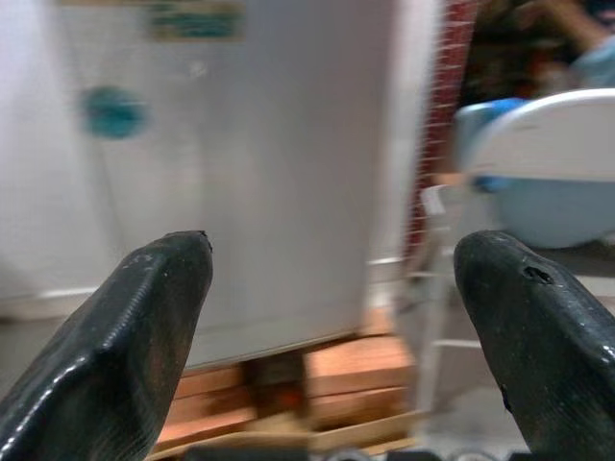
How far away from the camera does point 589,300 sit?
6.6 cm

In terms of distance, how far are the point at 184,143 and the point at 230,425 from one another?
1.994 ft

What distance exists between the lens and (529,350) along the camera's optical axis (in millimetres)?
71

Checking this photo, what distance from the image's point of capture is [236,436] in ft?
2.66

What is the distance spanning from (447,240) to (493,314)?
752 millimetres

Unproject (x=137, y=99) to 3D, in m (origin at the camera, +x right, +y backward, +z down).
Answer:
(-0.213, -0.480, -0.163)

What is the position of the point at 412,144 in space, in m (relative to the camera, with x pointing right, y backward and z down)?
(0.289, -1.085, -0.240)

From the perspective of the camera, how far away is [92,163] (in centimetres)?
50.0

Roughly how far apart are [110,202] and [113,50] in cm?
19.5

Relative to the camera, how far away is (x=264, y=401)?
3.005ft

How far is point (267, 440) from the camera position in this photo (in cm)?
83.5

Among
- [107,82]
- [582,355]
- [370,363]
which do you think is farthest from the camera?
[370,363]

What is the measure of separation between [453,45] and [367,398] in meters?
0.86

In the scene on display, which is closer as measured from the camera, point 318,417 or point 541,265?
point 541,265

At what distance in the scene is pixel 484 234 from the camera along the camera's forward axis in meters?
0.10

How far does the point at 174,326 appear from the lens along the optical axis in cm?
7.5

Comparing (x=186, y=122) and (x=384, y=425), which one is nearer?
(x=186, y=122)

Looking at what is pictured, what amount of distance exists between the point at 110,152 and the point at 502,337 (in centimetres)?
52.9

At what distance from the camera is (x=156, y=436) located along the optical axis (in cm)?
7.2

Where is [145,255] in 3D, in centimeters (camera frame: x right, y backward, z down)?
(-3.2, -7.6, 0.5)

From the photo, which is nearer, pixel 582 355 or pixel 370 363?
pixel 582 355

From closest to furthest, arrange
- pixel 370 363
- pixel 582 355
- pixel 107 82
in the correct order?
pixel 582 355 → pixel 107 82 → pixel 370 363
